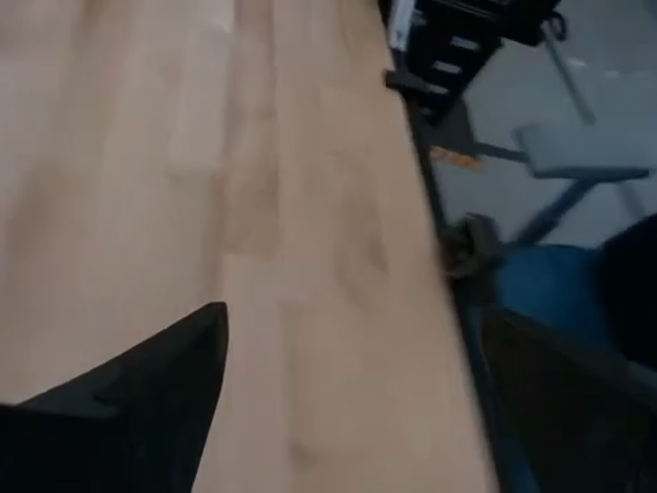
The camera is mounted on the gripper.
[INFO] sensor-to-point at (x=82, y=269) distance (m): 0.295
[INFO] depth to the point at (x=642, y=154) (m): 0.722
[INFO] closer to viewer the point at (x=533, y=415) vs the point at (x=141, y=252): point at (x=533, y=415)
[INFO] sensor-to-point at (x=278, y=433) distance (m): 0.285
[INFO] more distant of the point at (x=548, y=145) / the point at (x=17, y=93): point at (x=548, y=145)
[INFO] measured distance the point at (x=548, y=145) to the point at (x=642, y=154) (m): 0.208
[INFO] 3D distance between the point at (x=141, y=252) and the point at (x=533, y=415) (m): 0.288
